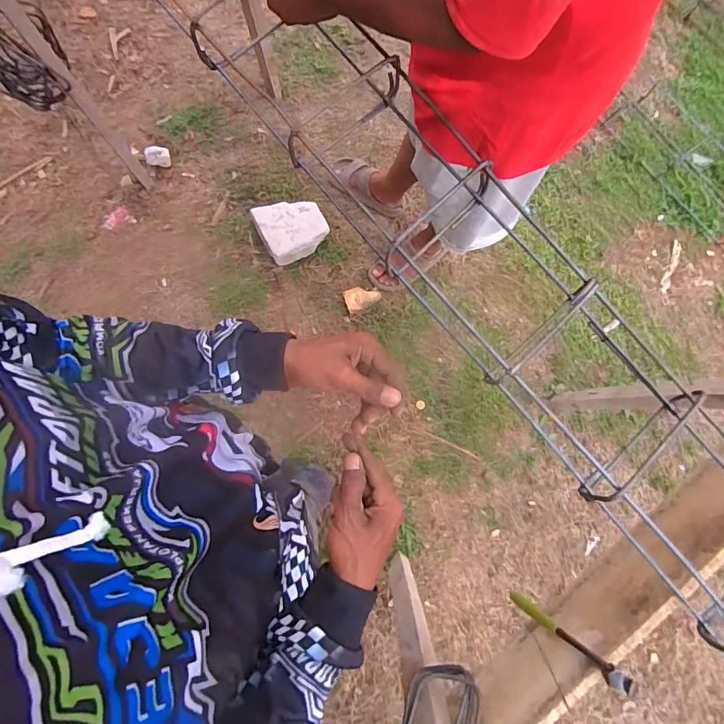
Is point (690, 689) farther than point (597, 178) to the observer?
No

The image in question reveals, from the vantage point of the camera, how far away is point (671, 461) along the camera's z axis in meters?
1.367

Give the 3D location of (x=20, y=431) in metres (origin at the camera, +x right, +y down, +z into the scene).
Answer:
(-0.171, 0.034, 0.229)

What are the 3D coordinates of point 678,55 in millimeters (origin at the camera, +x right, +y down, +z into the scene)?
(1249, -1211, 1656)

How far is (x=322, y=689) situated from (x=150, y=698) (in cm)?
19.8

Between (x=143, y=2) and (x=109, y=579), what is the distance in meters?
2.074

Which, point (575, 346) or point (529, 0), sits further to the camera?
point (575, 346)

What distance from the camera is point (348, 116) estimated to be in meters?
1.563

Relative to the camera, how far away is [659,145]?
60.75 inches

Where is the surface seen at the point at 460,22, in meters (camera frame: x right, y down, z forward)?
(0.096, -0.332, 0.412)

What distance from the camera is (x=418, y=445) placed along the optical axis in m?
1.374

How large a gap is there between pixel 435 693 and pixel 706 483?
1.679ft

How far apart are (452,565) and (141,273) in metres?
1.310

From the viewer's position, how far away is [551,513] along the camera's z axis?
1.360 meters

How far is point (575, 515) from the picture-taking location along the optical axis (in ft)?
4.515

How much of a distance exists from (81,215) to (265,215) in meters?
0.605

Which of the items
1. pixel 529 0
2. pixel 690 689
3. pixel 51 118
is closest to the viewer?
pixel 529 0

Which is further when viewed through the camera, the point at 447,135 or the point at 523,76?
the point at 447,135

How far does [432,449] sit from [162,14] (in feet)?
5.918

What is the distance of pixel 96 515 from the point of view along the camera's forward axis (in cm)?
24.5

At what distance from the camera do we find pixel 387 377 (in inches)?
16.66

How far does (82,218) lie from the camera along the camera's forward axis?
143.2 cm

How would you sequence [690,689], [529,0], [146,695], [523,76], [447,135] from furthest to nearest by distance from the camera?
[690,689]
[447,135]
[523,76]
[529,0]
[146,695]
